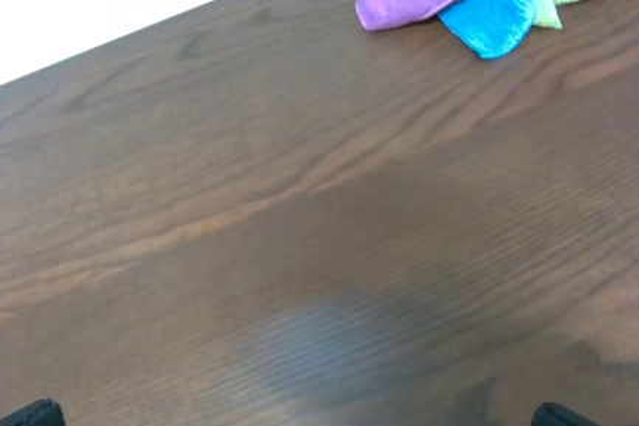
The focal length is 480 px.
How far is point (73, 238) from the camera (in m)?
0.404
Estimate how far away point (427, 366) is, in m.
0.284
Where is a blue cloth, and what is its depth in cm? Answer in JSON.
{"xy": [490, 22], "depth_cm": 42.4}
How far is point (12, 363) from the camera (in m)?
0.346
